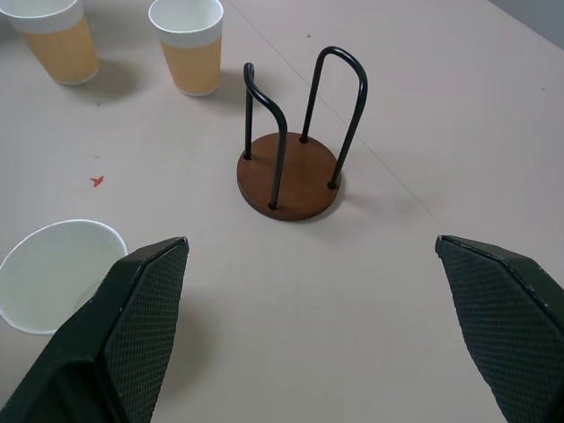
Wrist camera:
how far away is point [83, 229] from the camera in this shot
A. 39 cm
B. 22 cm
B.

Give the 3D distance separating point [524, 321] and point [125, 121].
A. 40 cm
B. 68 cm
A.

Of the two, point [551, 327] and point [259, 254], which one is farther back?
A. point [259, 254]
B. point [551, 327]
A.

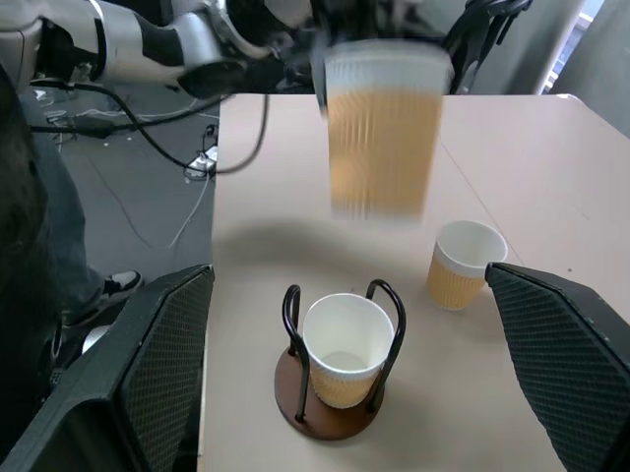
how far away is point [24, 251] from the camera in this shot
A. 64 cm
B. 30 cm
B.

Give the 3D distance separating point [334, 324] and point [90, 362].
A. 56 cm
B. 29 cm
B.

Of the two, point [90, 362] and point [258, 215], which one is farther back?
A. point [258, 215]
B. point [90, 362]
A.

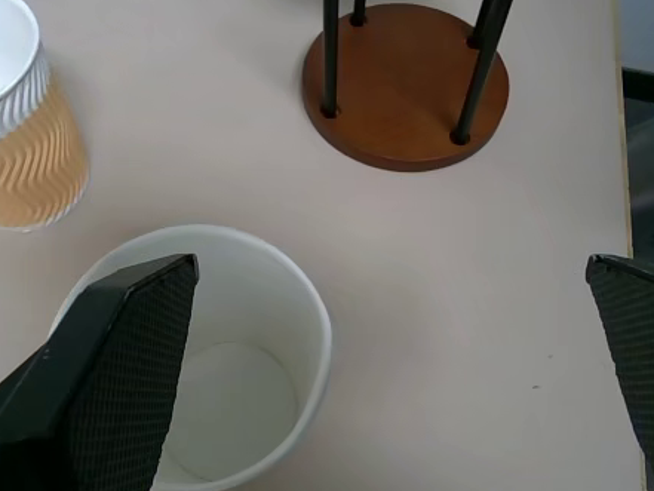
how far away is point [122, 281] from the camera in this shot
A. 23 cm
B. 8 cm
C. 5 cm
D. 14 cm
B.

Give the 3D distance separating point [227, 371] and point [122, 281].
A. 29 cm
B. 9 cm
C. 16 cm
C.

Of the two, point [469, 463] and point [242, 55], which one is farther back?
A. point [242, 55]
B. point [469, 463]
A.

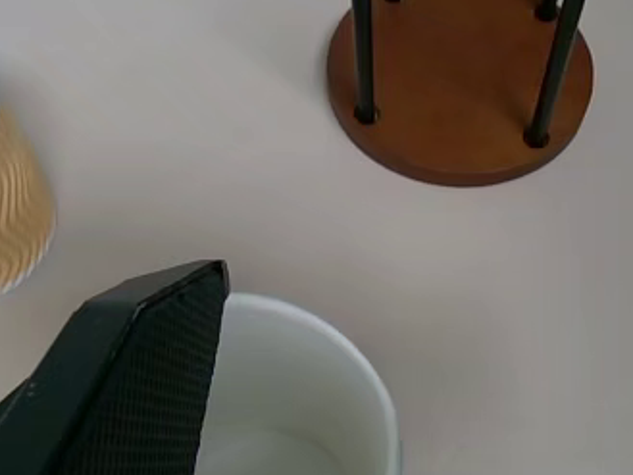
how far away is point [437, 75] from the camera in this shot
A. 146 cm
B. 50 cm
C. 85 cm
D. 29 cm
D.

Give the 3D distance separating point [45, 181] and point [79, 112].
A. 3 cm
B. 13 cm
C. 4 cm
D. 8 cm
C.

